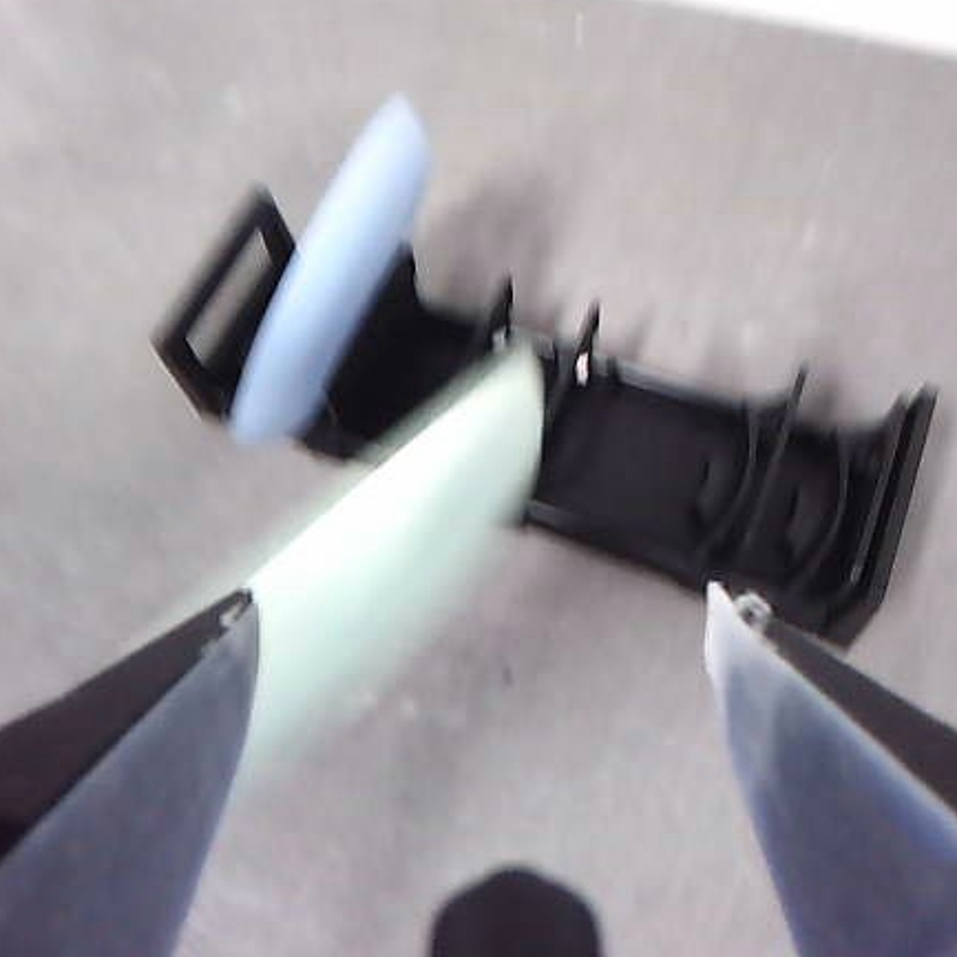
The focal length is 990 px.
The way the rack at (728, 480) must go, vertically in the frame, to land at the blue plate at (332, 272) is up.
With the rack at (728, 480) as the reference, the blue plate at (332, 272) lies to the left in the picture.
